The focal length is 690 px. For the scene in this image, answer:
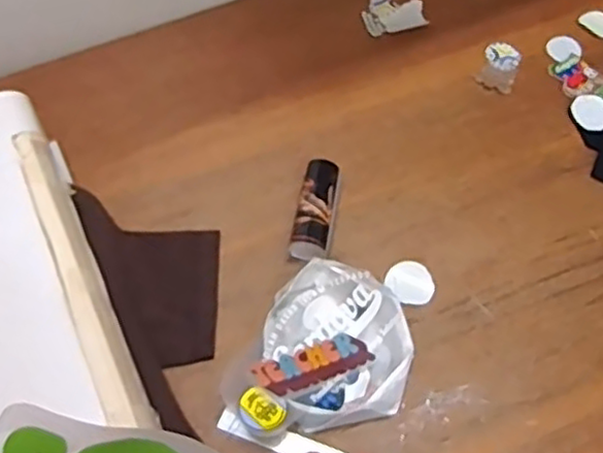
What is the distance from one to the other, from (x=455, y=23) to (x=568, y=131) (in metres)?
0.261

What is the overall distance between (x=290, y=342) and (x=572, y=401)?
1.141 ft

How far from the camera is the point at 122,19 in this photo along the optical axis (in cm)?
110.3

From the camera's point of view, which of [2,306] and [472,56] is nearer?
[2,306]

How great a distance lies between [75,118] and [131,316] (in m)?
0.341

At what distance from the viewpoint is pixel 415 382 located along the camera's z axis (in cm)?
83.9

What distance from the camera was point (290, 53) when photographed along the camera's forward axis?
3.500 feet

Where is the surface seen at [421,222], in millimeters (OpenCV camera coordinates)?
(164, -6, 939)

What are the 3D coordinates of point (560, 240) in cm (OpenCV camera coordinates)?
(34.9, 1.9, 91.9)

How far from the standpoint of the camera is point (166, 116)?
102.9cm

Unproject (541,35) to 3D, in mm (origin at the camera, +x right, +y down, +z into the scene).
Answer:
(388, -308, 1098)

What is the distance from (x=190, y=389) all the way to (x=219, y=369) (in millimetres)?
41

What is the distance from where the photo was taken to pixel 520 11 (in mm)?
1120

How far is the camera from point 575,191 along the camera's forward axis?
95.7 cm

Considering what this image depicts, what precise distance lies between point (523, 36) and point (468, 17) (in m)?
0.094

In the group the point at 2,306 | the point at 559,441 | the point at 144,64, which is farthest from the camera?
the point at 144,64

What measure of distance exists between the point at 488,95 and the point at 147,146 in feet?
1.685

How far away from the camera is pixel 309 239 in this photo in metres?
0.892

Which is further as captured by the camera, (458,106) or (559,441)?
(458,106)

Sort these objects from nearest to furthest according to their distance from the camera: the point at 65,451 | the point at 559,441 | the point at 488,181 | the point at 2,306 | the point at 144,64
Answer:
the point at 65,451 < the point at 2,306 < the point at 559,441 < the point at 488,181 < the point at 144,64

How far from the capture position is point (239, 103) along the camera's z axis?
102.8 cm

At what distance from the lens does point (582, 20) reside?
1.114 m
